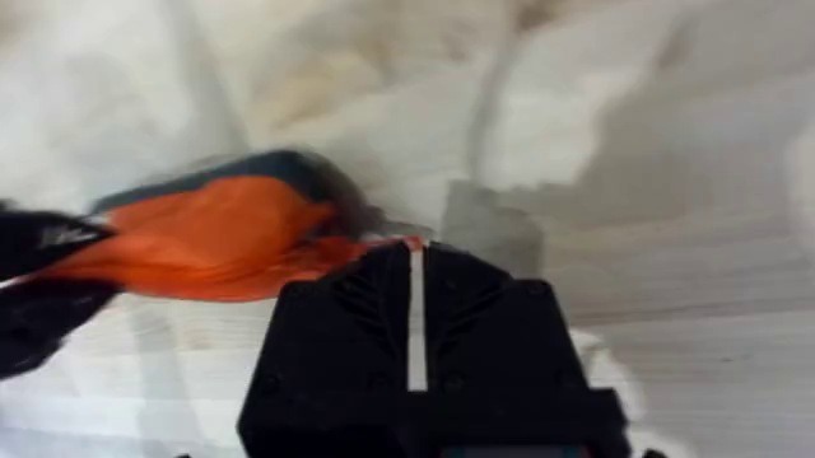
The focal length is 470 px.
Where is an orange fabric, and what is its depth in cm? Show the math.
Position in the image: (208, 246)
Opposite edges: (203, 188), (203, 299)
Apparent span = 299 - 188 = 111 px
Actual span ≈ 5.6 cm
Depth = focal length * actual span / apparent span = 470 * 5.6 / 111 = 23.7 cm
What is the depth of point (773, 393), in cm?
20.2
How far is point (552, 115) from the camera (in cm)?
20.6
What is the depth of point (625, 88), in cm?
19.0
